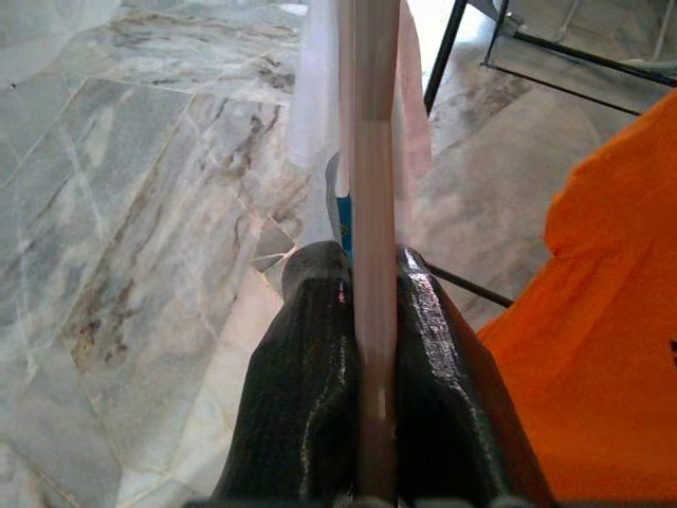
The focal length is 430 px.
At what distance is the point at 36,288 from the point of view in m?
0.881

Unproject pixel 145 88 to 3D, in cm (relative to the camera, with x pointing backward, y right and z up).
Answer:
(-114.1, -51.4, 43.2)

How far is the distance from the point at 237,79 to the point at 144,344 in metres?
0.726

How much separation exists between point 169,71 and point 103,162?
0.330 m

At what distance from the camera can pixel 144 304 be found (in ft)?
2.835

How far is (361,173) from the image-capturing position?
0.067 metres

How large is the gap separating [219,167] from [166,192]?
133 millimetres

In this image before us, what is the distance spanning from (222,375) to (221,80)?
2.556ft

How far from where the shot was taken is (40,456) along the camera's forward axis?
2.432ft

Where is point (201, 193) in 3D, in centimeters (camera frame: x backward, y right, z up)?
(-98.7, -31.4, 13.2)

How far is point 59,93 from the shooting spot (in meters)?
1.132

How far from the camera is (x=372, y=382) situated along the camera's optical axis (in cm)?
6.3

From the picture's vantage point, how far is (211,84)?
1149 millimetres

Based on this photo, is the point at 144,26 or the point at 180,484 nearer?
the point at 180,484

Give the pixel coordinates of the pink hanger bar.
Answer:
(372, 212)

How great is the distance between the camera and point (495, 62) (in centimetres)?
117.8

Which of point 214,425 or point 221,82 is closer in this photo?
point 214,425

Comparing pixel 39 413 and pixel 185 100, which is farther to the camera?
pixel 185 100
